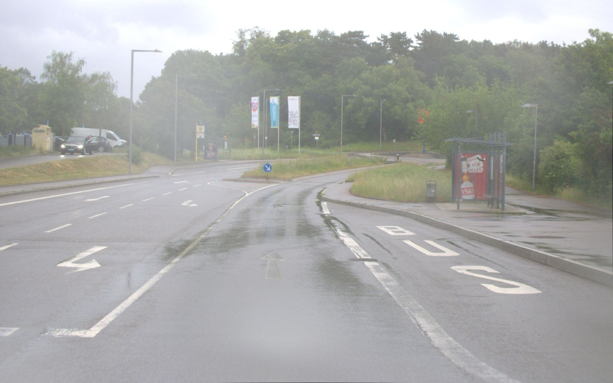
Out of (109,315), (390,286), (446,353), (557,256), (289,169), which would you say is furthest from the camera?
(289,169)

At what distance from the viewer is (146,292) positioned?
39.2 feet

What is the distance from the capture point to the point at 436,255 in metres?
17.3

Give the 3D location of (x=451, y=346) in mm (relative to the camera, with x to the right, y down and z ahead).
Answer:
(1208, 1295, 8969)

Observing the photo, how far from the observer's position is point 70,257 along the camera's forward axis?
622 inches

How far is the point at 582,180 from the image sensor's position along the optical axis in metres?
49.1

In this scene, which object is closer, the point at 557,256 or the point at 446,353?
the point at 446,353

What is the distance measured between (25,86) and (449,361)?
239 ft

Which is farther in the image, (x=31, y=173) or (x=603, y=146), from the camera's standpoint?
(x=31, y=173)

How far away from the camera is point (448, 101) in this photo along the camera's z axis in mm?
79188

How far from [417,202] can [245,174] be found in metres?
36.4

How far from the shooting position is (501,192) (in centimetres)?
3754

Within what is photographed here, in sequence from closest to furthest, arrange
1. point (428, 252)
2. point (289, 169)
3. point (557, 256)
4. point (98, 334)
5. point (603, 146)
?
point (98, 334) → point (557, 256) → point (428, 252) → point (603, 146) → point (289, 169)

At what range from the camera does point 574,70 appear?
58.6 meters

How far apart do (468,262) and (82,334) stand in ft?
26.9

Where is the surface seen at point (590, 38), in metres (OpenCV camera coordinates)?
(15.70, -8.14, 60.02)

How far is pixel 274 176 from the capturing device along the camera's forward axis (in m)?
70.4

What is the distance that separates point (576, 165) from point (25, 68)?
138ft

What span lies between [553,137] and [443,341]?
50.1m

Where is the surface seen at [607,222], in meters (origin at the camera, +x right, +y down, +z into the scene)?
(6.52, 0.74, 23.51)

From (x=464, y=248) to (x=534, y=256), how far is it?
5.56 feet

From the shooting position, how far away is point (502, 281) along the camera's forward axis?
13.7m

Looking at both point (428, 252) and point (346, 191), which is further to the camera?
point (346, 191)
